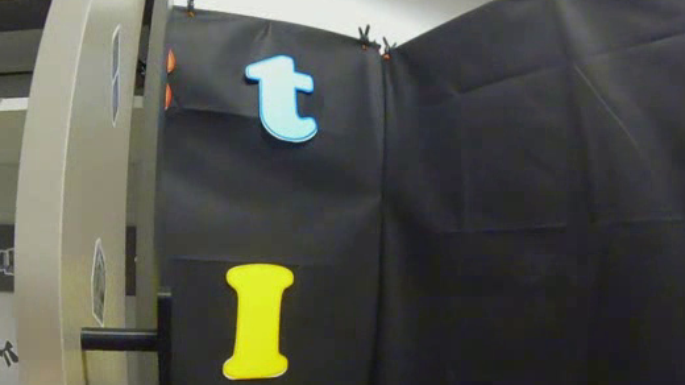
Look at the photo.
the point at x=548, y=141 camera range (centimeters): 80.6
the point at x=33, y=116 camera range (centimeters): 10.1
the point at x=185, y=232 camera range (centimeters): 82.7
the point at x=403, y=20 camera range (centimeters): 132.2
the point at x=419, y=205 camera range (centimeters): 101.4
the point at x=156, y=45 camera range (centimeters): 33.8
